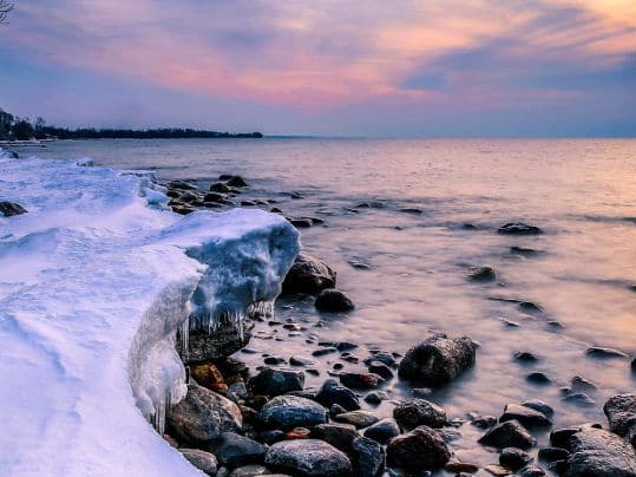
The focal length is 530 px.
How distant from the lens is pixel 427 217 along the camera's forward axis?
17.7 meters

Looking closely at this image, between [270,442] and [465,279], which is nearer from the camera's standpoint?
[270,442]

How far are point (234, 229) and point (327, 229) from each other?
929 centimetres

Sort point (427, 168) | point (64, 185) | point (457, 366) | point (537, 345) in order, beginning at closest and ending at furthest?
1. point (457, 366)
2. point (537, 345)
3. point (64, 185)
4. point (427, 168)

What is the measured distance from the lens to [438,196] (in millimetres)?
23956

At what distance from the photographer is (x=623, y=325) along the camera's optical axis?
752 centimetres

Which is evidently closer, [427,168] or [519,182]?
[519,182]

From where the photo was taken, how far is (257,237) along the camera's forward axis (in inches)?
228

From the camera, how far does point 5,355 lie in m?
2.79

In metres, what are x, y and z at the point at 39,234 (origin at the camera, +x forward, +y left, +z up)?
(6.96, 3.47, 0.07)

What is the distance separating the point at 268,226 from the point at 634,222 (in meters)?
15.6

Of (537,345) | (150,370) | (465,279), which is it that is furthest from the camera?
(465,279)

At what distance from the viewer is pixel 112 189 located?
15421 mm

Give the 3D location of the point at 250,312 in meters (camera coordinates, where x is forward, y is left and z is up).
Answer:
(6.01, 0.73, -0.80)

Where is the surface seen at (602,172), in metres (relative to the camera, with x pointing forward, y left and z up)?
(38.31, -21.41, 4.92)

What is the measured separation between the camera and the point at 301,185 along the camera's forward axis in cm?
2901

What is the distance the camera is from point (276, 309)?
7583mm

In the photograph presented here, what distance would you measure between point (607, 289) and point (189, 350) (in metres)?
7.67

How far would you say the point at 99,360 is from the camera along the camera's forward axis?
9.58 ft

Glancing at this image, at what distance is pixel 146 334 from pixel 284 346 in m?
2.78

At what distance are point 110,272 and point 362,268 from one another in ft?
22.0

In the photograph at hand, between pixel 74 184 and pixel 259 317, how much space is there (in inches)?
509

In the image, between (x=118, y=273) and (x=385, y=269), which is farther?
(x=385, y=269)
